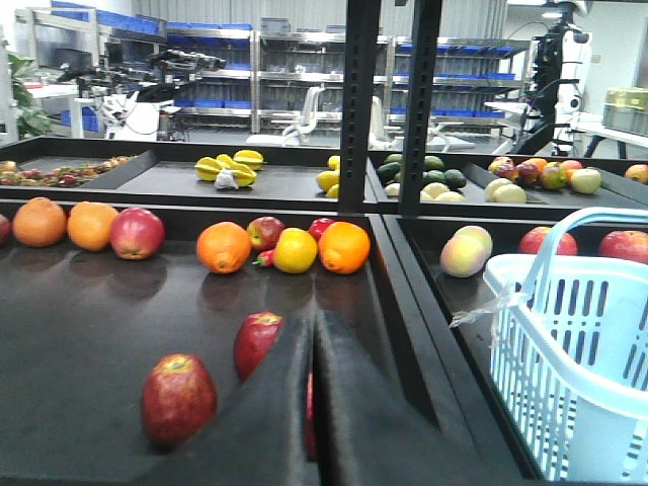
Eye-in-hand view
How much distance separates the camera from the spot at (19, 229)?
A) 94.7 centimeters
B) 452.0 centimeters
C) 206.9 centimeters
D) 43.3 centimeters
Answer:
A) 94.7 centimeters
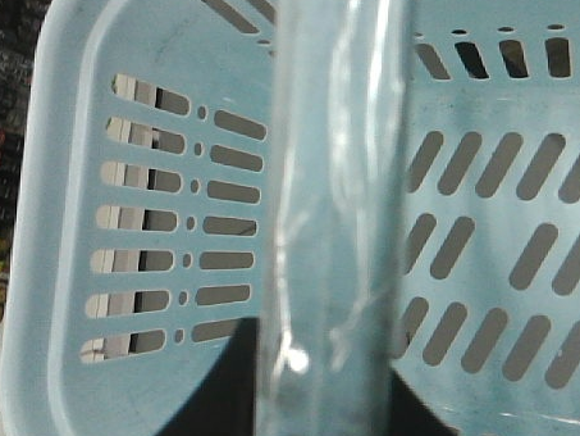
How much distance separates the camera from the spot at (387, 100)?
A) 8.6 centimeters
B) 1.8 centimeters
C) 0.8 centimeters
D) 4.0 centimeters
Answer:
A) 8.6 centimeters
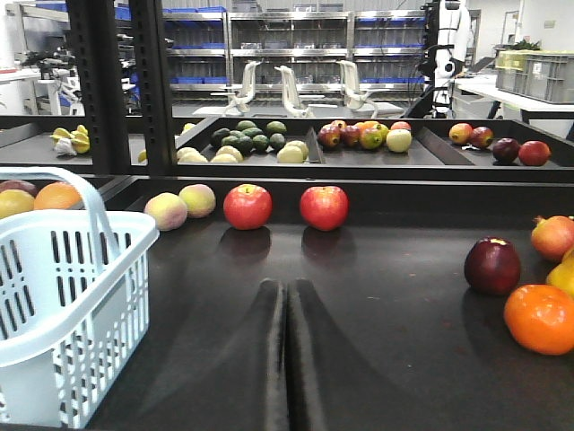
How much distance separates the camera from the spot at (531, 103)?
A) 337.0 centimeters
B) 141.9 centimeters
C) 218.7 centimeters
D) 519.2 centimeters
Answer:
C) 218.7 centimeters
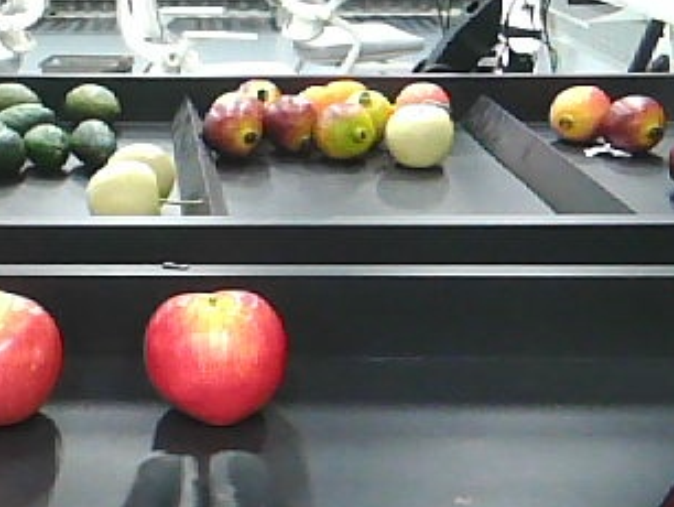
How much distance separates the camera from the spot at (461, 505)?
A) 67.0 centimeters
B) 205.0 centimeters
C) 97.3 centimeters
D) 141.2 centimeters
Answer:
A) 67.0 centimeters
